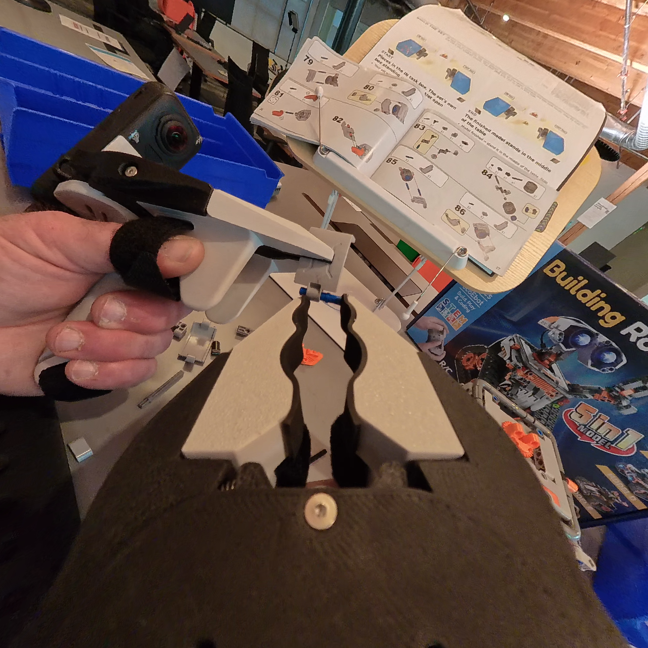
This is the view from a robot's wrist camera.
Q: How far into the scene is the grey tabletop seen at <105, 421>, counting from the camera?
A: About 8.0 inches
Q: How far is the dark printed kit box seen at <561, 350> to the open instruction booklet seen at <421, 147>?
A: About 11.3 inches
Q: camera to the small blue plastic pin seen at <329, 299> distance pls
A: About 5.8 inches
Q: Relative to the point at <450, 448>, how far back does the point at <270, 6> sit?
A: About 189.9 inches
Q: The point at <634, 132> vs the open instruction booklet seen at <421, 147>: is the first one farther from the camera?
A: Yes
Q: Please tell me whether the point at <205, 206> or the dark printed kit box seen at <561, 350> is farther from the camera.
A: The dark printed kit box seen at <561, 350>
